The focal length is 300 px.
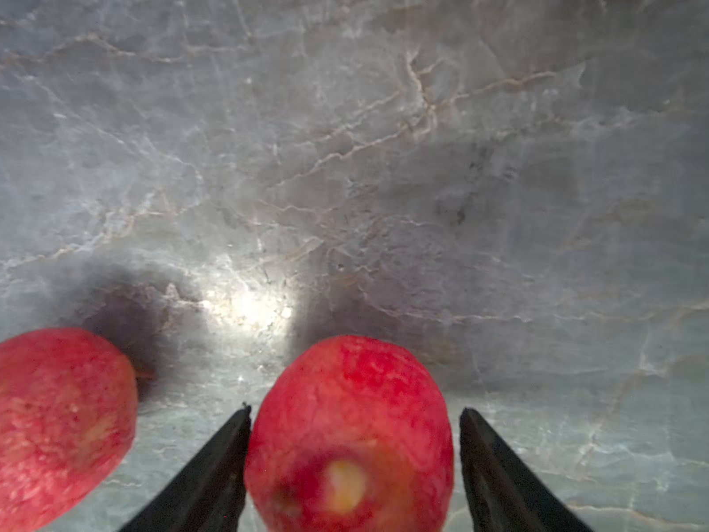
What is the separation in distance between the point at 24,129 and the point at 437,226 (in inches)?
5.73

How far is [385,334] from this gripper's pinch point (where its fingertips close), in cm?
3.1

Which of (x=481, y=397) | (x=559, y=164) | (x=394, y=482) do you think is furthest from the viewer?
(x=481, y=397)

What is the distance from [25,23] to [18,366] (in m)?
0.100

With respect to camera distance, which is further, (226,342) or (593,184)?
(226,342)

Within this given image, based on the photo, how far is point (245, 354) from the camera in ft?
0.389

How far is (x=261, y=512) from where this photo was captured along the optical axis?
0.079m

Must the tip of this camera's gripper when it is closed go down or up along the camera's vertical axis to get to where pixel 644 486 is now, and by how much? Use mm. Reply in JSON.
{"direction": "down", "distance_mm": 34}

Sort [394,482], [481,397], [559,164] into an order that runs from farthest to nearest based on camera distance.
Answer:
[481,397] → [559,164] → [394,482]

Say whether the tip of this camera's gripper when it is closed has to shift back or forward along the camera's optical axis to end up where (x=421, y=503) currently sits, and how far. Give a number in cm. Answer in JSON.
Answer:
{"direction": "back", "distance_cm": 2.8}

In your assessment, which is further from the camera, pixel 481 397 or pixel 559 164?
pixel 481 397

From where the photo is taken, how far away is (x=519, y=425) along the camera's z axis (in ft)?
0.385

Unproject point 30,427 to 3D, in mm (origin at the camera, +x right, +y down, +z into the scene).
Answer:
(-87, 40, 81)

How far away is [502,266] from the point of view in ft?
0.332

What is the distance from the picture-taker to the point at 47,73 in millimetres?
96

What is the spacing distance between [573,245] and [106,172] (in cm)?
16.1

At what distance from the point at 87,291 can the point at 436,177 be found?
137mm

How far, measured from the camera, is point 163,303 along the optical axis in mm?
115

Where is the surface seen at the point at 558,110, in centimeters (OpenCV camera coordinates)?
(6.1, -4.3, 8.7)

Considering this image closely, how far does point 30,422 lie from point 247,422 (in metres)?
0.056

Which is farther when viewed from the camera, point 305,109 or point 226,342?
point 226,342

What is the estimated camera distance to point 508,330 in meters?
0.107

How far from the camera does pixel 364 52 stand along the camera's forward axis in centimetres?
8.7

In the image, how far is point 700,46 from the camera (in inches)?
3.17

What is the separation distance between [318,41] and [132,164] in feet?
0.242

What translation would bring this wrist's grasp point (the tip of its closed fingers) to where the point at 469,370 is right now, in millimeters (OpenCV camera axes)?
(44, -11, 17)

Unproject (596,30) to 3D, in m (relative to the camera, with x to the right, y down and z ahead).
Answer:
(0.068, -0.062, 0.081)
